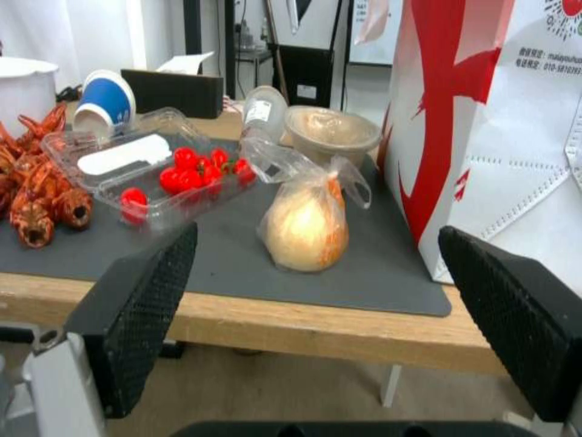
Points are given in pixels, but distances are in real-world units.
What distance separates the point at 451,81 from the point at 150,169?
14.34 inches

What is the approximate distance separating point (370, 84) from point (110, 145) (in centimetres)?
259.0

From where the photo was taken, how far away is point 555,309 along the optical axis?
0.072 meters

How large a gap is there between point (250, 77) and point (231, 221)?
159.8cm

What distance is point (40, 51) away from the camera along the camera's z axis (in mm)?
809

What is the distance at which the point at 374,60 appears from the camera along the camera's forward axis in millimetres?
2416

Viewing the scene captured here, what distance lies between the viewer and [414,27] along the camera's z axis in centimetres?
34.0

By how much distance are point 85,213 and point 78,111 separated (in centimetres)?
24.1

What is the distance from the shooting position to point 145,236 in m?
0.322

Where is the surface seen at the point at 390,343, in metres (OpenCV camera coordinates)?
(0.079, 0.075, 0.235)

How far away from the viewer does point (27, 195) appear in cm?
30.9

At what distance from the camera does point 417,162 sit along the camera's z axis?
1.079ft

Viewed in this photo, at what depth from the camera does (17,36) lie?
31.52 inches

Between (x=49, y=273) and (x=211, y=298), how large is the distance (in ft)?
0.503

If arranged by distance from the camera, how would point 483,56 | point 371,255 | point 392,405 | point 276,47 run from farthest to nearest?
point 276,47 > point 392,405 > point 371,255 > point 483,56

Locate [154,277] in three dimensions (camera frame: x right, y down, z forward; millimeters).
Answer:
(-42, 13, 88)

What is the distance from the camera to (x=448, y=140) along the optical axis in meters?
0.271

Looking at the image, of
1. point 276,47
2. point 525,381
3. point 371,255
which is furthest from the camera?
point 276,47

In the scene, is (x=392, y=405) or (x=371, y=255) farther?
(x=392, y=405)

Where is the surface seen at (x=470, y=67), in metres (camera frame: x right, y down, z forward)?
(0.149, -0.095, 0.242)

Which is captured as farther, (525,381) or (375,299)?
(375,299)

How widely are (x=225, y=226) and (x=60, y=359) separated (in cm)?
28.8
